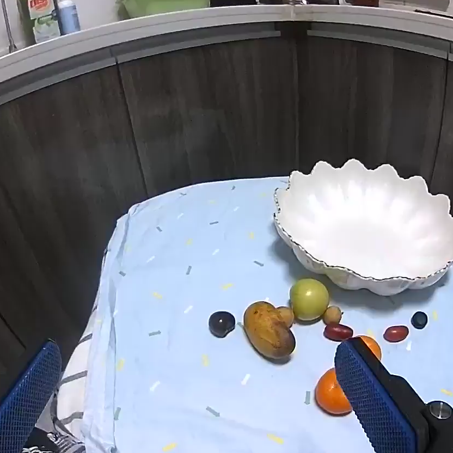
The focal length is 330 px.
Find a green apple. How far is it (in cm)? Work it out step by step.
Location: (309, 300)
Edges: (310, 277), (310, 322)
Size in the image = 322 - 277 = 45 px
True size ≈ 5.1 cm
Distance from the camera = focal length * true size / size in the image = 330 * 5.1 / 45 = 37.4 cm
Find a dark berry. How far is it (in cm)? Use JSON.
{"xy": [418, 319], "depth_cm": 32.9}
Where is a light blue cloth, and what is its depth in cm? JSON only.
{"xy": [202, 446], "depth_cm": 27.3}
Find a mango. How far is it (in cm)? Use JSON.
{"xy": [270, 330], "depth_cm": 32.5}
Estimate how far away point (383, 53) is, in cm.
50.6
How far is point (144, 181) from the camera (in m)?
0.672
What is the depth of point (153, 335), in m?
0.387
